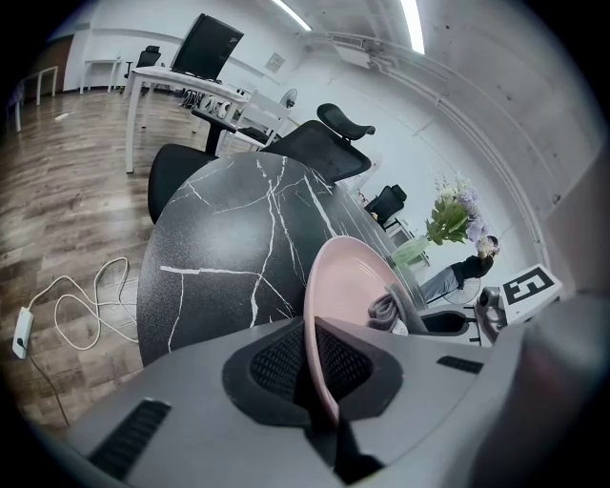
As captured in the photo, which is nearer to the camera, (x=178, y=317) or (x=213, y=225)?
(x=178, y=317)

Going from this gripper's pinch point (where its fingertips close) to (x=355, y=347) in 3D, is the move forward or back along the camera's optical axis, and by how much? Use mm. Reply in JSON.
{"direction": "back", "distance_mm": 45}

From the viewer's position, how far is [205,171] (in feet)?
0.467

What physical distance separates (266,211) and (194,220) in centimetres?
8.5

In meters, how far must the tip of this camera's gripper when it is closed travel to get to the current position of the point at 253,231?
0.096

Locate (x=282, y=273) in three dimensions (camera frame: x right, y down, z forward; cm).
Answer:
(-2.0, 2.6, 13.5)

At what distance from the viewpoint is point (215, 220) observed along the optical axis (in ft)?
0.392

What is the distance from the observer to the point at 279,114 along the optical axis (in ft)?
3.247

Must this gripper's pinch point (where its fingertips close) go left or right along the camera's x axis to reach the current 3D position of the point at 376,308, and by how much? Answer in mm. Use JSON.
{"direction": "right", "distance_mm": 80}

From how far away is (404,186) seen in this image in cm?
222.4

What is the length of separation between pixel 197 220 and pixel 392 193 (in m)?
2.801

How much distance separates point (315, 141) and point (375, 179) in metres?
2.347

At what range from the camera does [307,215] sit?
0.232 metres

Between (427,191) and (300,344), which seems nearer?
(300,344)

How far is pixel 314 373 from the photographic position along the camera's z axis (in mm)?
78

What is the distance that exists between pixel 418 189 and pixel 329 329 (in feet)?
10.065

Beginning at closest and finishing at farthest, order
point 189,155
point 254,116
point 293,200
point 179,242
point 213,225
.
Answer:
point 179,242 → point 213,225 → point 293,200 → point 189,155 → point 254,116

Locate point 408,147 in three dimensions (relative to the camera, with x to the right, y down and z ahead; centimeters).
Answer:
(194.3, -183.6, 201.6)

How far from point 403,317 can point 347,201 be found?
431 mm

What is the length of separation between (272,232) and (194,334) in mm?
119

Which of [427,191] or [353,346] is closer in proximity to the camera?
[353,346]

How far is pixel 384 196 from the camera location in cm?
222.0

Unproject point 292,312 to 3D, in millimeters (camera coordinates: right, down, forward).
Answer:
(-10, 57, 117)

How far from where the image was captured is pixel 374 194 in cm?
255.5

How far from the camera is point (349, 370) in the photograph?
6.3cm

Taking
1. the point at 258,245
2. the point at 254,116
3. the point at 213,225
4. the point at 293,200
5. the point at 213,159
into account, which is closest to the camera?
the point at 213,225

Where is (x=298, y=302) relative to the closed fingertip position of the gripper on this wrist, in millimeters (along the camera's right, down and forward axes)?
(-13, -1, 17)
